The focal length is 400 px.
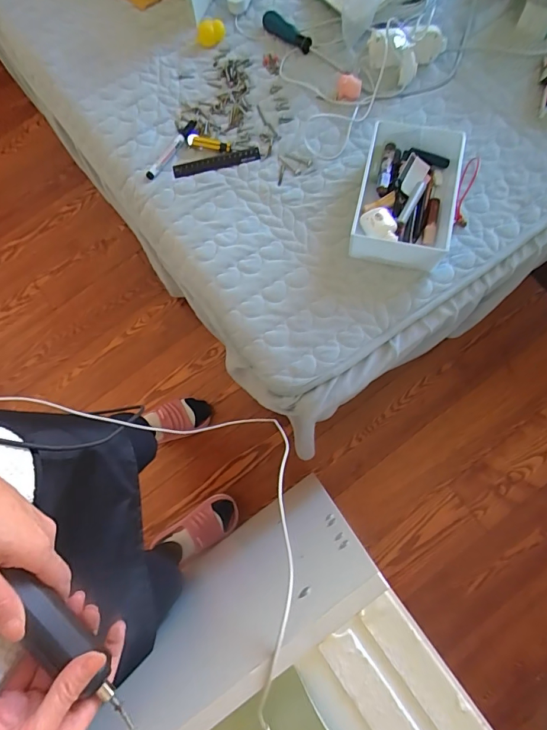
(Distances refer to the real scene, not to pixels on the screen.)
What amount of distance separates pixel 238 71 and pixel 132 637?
92.9cm

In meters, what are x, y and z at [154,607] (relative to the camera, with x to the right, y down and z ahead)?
(-0.148, 0.301, 0.500)

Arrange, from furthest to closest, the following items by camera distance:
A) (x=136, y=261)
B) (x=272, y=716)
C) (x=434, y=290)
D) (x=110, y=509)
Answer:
1. (x=136, y=261)
2. (x=434, y=290)
3. (x=110, y=509)
4. (x=272, y=716)

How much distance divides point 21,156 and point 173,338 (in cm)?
76.0

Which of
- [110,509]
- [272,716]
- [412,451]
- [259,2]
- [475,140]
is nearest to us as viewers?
[272,716]

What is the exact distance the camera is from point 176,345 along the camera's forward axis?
1.11 metres

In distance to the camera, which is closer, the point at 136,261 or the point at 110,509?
the point at 110,509

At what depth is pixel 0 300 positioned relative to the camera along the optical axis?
3.771ft

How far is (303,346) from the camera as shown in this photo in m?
0.63

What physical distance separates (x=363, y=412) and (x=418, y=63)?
2.471ft

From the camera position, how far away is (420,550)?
3.291ft

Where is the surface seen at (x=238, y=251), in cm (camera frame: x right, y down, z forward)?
(-5.9, -19.0, 67.7)

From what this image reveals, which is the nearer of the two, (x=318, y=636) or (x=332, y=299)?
(x=318, y=636)

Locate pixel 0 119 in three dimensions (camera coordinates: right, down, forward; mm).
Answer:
(-827, -745, 1224)

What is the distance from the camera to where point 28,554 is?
28.6 centimetres

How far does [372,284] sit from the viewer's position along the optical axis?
2.145 ft

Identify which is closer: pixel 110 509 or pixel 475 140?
pixel 110 509

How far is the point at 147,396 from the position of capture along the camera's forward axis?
1.08 metres

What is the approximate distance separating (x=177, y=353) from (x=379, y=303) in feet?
2.08

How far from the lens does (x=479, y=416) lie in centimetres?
105.7

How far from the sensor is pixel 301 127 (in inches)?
28.77

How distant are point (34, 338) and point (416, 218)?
3.371 ft

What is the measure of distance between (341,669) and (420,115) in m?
0.83
